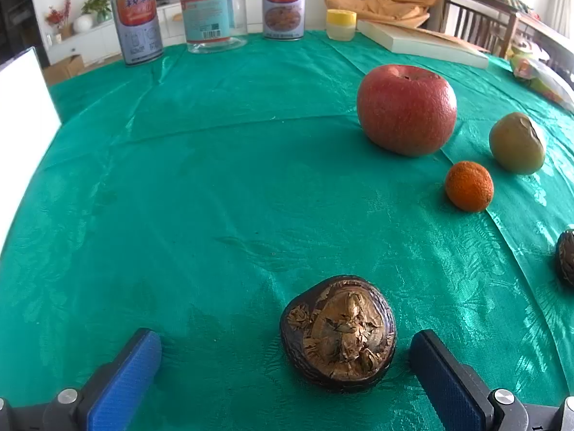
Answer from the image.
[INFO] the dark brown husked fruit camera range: 3.6 inches
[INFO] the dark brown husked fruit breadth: 1.5 inches
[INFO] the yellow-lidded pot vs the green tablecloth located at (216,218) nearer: the green tablecloth
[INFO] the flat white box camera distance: 13.2 inches
